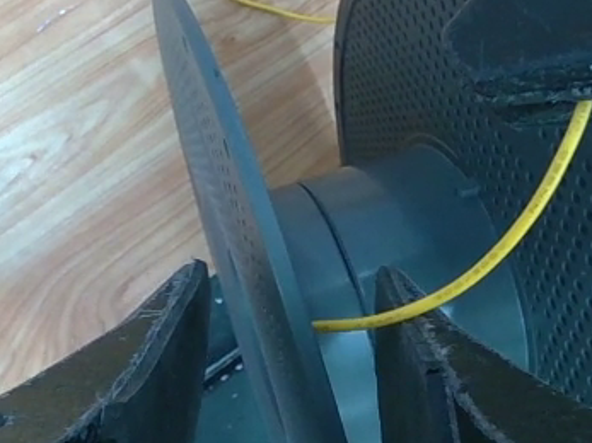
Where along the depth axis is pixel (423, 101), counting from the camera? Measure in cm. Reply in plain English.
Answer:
The camera is separated from pixel (423, 101) by 19.8 cm.
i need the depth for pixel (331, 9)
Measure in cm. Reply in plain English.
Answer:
Seen from the camera, pixel (331, 9) lies at a depth of 29.4 cm.
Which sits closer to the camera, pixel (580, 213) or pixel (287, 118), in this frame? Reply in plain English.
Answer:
In this photo, of pixel (580, 213) and pixel (287, 118), the one closer to the camera is pixel (580, 213).
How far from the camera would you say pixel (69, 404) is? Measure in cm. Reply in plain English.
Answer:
In this image, the depth of pixel (69, 404) is roughly 8.1 cm.
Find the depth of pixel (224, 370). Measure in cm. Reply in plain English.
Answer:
Pixel (224, 370) sits 31.3 cm from the camera.
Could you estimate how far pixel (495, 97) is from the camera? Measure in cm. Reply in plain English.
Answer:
The estimated depth of pixel (495, 97) from the camera is 10.4 cm.
